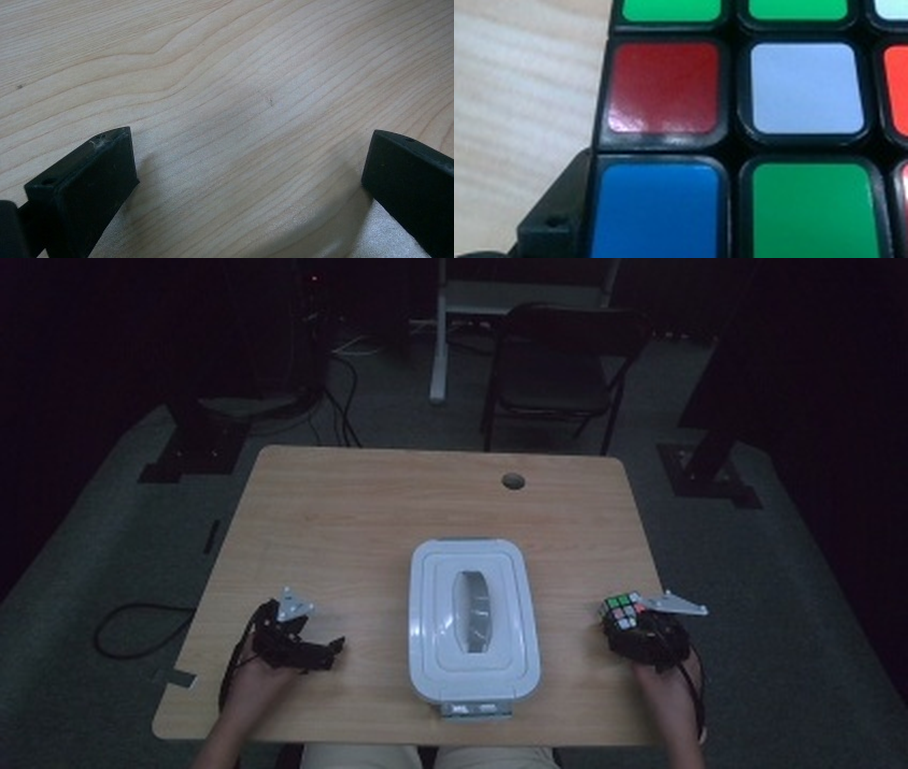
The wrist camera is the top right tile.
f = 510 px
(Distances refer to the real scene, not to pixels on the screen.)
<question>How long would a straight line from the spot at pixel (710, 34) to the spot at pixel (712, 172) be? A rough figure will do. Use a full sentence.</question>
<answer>In the real scene, the spot at pixel (710, 34) and the spot at pixel (712, 172) are separated by 2 cm, point to point.</answer>
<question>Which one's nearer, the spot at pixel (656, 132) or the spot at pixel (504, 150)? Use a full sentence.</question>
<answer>In the depth comparison of the spot at pixel (656, 132) and the spot at pixel (504, 150), the closer one is the spot at pixel (656, 132).</answer>
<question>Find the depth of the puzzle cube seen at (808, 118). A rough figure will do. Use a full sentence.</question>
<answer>The puzzle cube seen at (808, 118) has a depth from the camera of 7 cm.</answer>
